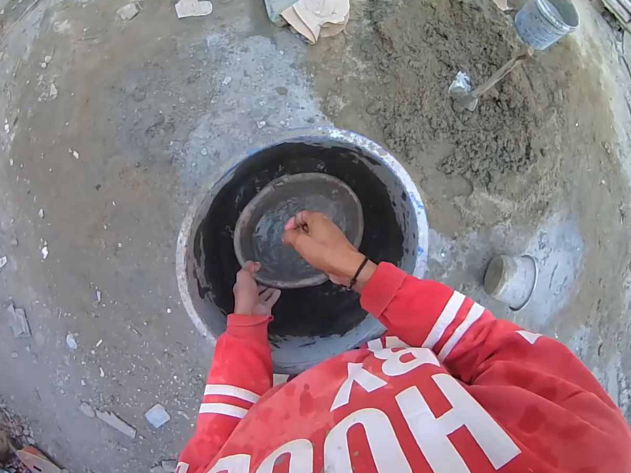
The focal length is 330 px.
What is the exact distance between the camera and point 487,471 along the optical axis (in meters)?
0.157

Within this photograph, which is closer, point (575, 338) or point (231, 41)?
point (231, 41)

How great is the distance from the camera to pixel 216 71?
1464 mm

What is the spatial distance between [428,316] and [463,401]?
0.552 ft

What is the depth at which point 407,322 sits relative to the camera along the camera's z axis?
399 mm

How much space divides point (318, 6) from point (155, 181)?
47.55 inches

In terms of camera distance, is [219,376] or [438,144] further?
[438,144]

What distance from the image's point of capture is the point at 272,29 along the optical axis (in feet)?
4.806

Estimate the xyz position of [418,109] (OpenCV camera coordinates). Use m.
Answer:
(0.521, -0.628, 1.475)

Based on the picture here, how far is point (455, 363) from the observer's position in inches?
14.56

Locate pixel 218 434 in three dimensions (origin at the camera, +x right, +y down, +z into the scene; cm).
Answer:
(-13.7, 29.3, 39.7)

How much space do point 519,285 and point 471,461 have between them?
142.4 centimetres

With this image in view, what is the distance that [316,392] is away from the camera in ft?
1.256

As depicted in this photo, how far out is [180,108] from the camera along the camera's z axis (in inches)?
57.42

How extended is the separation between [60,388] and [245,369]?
7.386ft

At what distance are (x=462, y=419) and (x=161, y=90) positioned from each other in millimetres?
1780

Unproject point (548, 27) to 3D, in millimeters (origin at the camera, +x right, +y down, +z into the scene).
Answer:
(1363, -1160, 1200)

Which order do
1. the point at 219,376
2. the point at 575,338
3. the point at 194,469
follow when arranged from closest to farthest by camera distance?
the point at 194,469
the point at 219,376
the point at 575,338

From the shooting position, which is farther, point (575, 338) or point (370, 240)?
point (575, 338)

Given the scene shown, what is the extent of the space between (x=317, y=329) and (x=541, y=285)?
1.527 m

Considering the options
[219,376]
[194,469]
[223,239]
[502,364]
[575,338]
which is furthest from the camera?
[575,338]

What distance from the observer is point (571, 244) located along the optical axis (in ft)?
5.214

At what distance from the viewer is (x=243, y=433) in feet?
1.022
